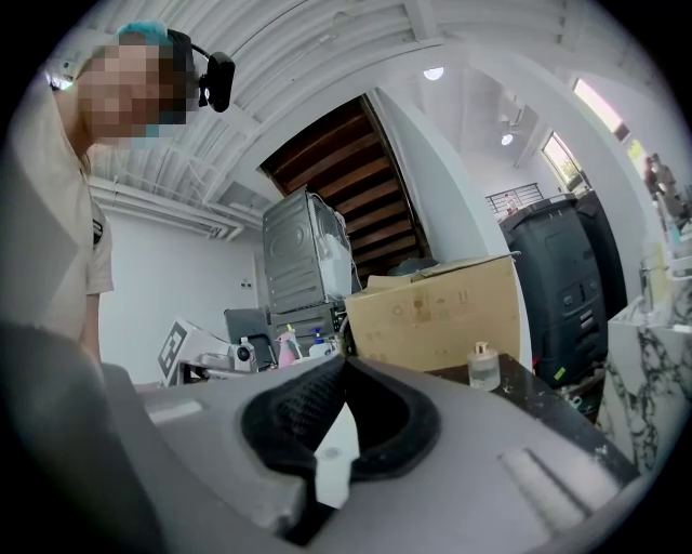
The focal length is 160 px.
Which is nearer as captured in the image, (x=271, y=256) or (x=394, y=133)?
(x=271, y=256)

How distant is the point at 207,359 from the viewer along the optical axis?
0.408 ft

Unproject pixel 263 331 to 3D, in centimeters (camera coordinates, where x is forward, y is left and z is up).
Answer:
(221.7, 126.5, -82.9)

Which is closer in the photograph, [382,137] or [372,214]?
[382,137]

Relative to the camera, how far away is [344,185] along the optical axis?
1.701 m

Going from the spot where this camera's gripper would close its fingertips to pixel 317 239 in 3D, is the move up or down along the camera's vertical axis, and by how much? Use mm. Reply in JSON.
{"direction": "up", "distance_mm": 285}

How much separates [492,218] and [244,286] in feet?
9.699

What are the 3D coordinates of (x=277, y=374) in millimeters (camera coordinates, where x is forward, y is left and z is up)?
(74, 37, -52)

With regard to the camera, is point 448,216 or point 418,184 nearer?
point 448,216

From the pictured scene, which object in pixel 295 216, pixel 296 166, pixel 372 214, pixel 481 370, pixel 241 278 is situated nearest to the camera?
pixel 481 370

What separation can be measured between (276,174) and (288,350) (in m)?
1.848

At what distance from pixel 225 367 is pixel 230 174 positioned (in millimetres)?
2019

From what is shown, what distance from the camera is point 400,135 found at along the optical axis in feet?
3.742

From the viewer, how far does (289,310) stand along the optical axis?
1.014 meters

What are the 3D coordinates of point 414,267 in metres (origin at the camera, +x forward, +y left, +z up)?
(1.278, -0.548, 0.070)

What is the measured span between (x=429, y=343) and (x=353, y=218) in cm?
194.9

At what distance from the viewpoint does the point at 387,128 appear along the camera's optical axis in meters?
1.395

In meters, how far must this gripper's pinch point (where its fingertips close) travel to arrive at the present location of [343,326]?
0.817

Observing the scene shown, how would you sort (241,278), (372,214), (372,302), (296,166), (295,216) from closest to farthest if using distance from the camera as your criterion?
1. (372,302)
2. (295,216)
3. (296,166)
4. (372,214)
5. (241,278)

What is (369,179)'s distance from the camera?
1.643m

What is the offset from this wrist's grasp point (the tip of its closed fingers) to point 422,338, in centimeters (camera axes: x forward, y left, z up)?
(32.2, -22.1, -12.5)

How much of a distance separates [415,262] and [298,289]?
94.6cm

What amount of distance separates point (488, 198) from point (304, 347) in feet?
26.421

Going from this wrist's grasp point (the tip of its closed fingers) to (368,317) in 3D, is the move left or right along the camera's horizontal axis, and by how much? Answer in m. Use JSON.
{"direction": "right", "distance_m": 0.071}

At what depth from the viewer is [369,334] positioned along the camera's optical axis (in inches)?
19.76

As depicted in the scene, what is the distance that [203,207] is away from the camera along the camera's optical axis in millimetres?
1652

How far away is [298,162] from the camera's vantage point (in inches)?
60.27
